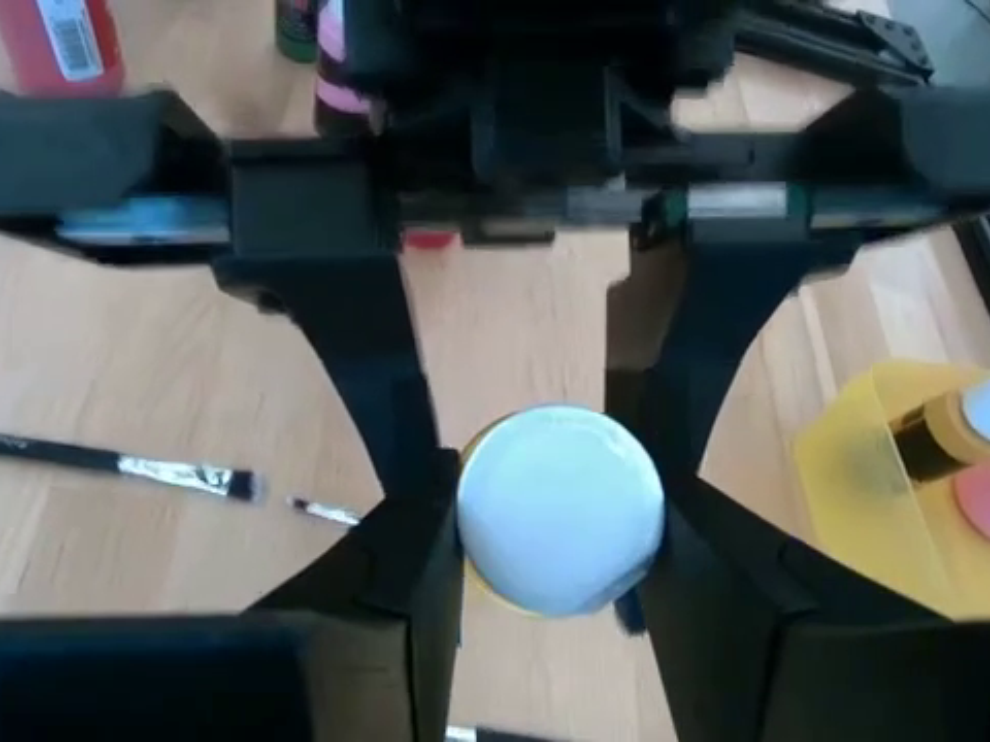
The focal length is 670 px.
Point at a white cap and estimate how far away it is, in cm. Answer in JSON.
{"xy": [559, 506], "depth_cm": 8.6}
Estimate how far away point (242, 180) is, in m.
0.11
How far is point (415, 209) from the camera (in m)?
0.12
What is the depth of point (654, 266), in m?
0.13
